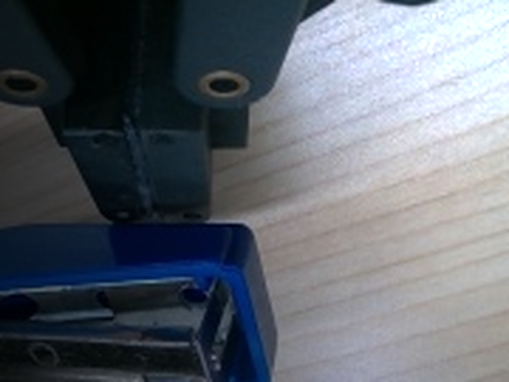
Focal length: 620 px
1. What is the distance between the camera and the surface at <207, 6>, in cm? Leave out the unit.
4.6
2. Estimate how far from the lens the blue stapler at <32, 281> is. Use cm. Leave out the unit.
7.8
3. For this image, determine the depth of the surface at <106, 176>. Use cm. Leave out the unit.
7.3
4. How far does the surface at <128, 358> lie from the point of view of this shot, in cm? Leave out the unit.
7.8
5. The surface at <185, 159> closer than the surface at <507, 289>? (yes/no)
Yes.
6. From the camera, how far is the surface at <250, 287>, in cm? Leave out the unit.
7.7
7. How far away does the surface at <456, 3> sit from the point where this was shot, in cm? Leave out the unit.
9.7
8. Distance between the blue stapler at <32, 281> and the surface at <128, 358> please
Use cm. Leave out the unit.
1.6
